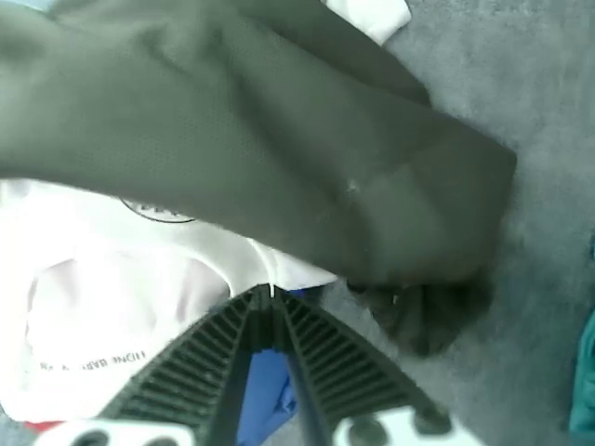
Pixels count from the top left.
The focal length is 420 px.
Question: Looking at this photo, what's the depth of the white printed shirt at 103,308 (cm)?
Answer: 15 centimetres

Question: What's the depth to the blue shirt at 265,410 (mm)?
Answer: 192 millimetres

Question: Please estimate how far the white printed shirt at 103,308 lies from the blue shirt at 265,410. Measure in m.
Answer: 0.09 metres

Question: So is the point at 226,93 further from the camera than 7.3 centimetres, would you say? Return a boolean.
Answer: True

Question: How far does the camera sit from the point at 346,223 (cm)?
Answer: 15 centimetres

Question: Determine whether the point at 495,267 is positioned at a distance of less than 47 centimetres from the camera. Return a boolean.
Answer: True

